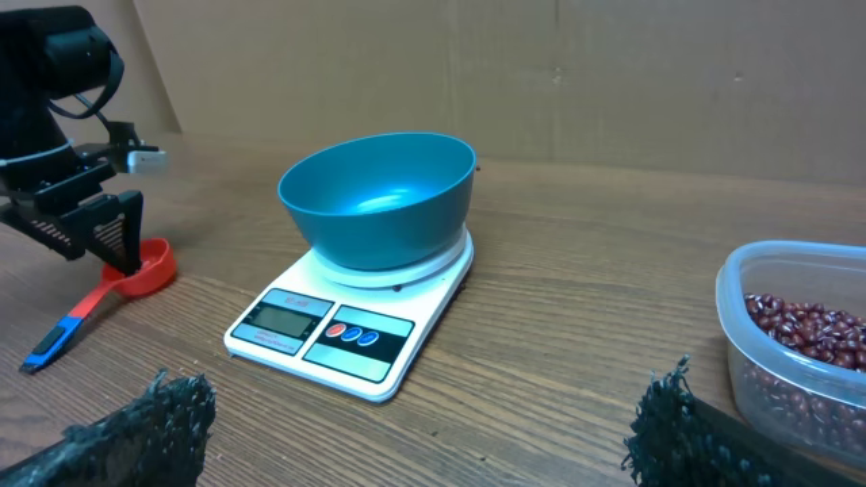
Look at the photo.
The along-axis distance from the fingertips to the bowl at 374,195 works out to 35.9 centimeters.
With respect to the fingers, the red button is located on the left.
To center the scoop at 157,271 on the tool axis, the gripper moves 27.0 centimeters to the left and 13.4 centimeters down.
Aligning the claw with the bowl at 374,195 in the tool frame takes 5.9 centimeters to the left and 7.4 centimeters down.
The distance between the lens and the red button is 33.1 centimeters.
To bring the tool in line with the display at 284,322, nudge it left.
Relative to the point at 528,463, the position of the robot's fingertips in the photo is higher.
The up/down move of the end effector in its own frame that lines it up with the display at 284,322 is 13.2 centimeters down.
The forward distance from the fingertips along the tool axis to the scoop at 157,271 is 30.6 centimeters.
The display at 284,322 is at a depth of 34.7 centimeters.
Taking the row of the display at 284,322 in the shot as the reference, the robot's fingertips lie below it.
